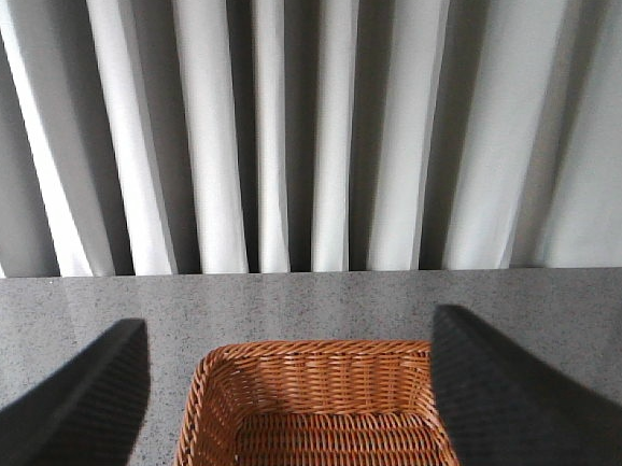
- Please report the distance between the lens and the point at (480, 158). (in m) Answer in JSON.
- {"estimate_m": 0.644}
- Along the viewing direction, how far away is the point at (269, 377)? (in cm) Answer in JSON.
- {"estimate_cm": 49.3}
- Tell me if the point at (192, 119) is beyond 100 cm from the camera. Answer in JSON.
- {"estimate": false}
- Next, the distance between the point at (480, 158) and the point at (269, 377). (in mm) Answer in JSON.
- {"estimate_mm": 364}
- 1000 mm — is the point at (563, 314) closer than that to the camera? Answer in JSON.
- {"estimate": true}
